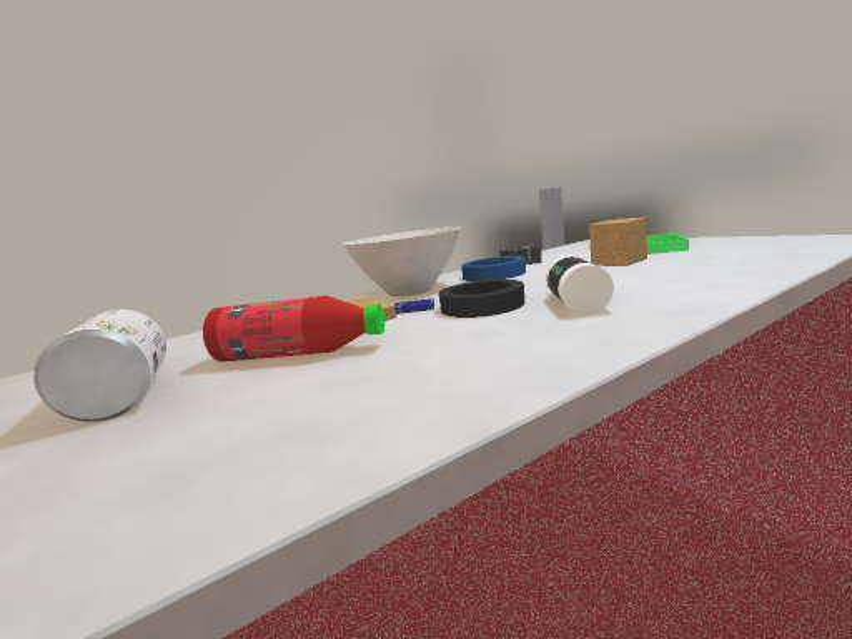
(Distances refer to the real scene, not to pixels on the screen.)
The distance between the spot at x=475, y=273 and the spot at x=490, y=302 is 23.6 centimetres.
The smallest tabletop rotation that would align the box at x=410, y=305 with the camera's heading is 85 degrees.
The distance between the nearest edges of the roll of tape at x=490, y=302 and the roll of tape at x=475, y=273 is 12.2 centimetres.
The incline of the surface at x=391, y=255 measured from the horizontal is 63 degrees.
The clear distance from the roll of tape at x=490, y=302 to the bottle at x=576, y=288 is 2.7 centimetres.
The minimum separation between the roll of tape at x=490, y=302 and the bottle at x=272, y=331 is 9.9 centimetres.
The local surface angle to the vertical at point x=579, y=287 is 0 degrees.
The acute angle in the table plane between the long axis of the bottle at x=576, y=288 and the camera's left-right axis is 86 degrees.
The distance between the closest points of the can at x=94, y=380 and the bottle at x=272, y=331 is 3.6 centimetres.
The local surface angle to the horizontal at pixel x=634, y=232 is 90 degrees.
